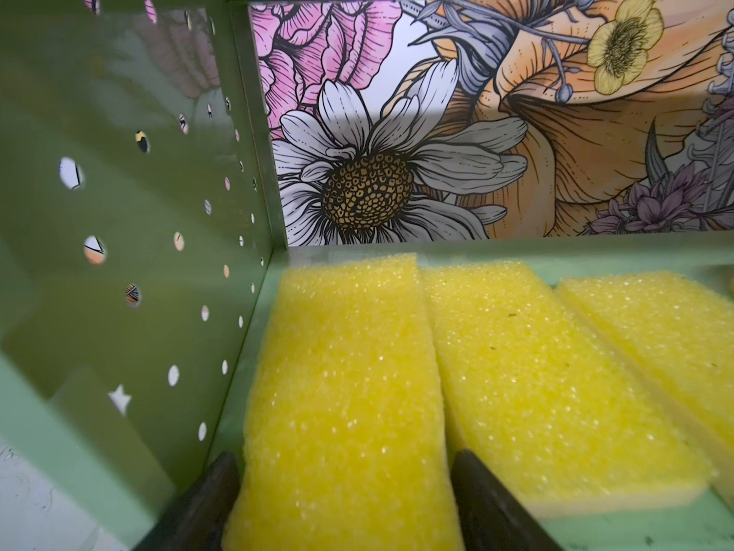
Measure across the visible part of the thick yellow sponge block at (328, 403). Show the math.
Physical span ≈ 6.4 cm
Edges: (248, 404), (441, 402)
Span in the image = √((441 - 248)² + (404 - 402)²) = 193 px
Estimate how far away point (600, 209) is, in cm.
35.4
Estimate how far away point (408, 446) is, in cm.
8.8
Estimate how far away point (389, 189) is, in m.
0.347
